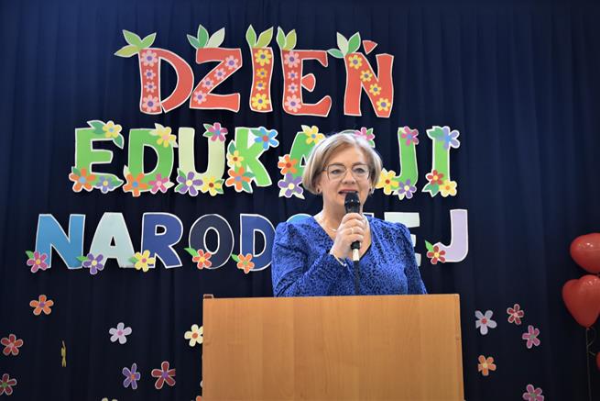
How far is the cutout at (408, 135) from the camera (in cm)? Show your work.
Edges: (398, 133), (418, 133)
Real size ~ 7.8 cm
Size in the image = 418 - 398 = 20 px
Focal length ~ 700 px
Distance = focal length * real size / size in the image = 700 * 7.8 / 20 = 273.0 cm
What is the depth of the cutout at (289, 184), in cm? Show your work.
Edges: (278, 186), (302, 186)
Real size ~ 9.6 cm
Size in the image = 302 - 278 = 24 px
Distance = focal length * real size / size in the image = 700 * 9.6 / 24 = 280.0 cm
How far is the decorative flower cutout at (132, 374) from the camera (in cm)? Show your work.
Edges: (134, 362), (134, 390)
Real size ~ 10.3 cm
Size in the image = 390 - 362 = 28 px
Distance = focal length * real size / size in the image = 700 * 10.3 / 28 = 257.5 cm
